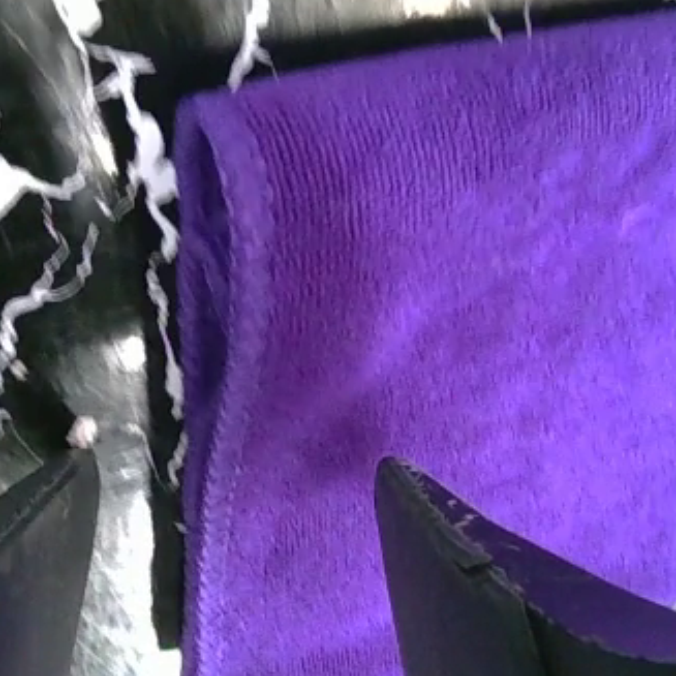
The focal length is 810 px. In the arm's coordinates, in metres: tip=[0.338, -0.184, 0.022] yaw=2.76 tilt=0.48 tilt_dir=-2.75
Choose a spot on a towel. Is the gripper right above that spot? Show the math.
Towel: pixel (579, 271)
Going straight down, the gripper lands at: (234, 478)
Error right in the image ≈ 0.064 m
Error up in the image ≈ 0.036 m
Image right, in the arm's axes = (cos(yaw), sin(yaw)) = (cos(2.76), sin(2.76)) = (-0.928, 0.372)
Image up, in the arm's axes = (-sin(yaw), cos(yaw)) = (-0.372, -0.928)
Move = error right × image right + error up × image up = 0.064 × (-0.928, 0.372) + 0.036 × (-0.372, -0.928) = (-0.073, -0.010) m
New position = tip + move = (0.338, -0.184) + (-0.073, -0.010) = (0.265, -0.194) m
Length of the move = √((-0.073)² + (-0.010)²) = 0.074 m
Lined up (within 0.02 m)? 0.074 ≥ 0.02, so no
